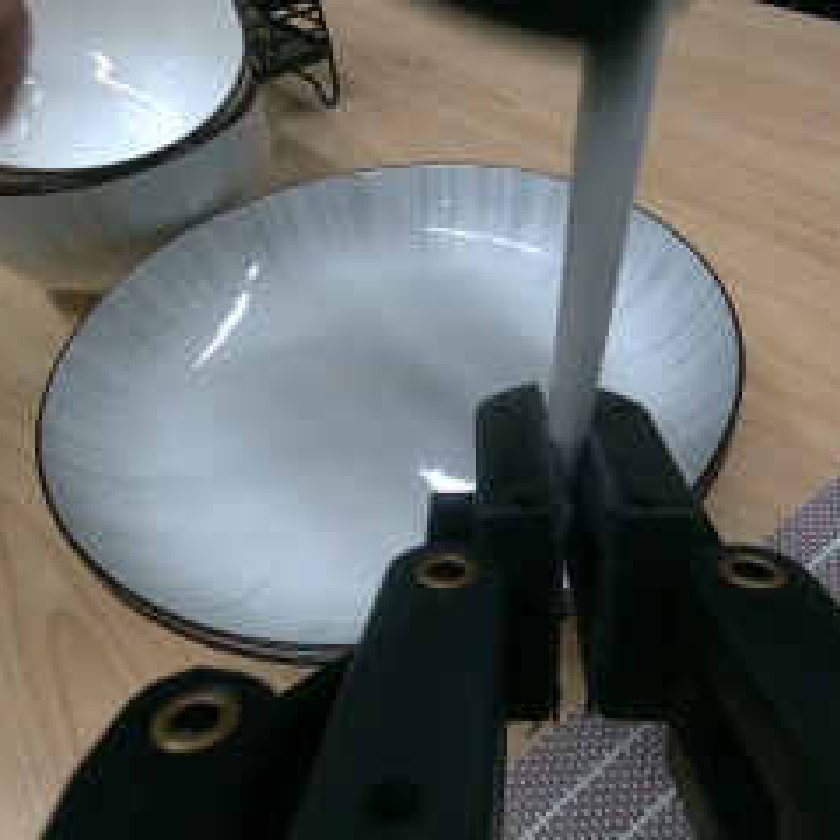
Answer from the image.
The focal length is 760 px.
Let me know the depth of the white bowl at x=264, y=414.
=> ~224 millimetres
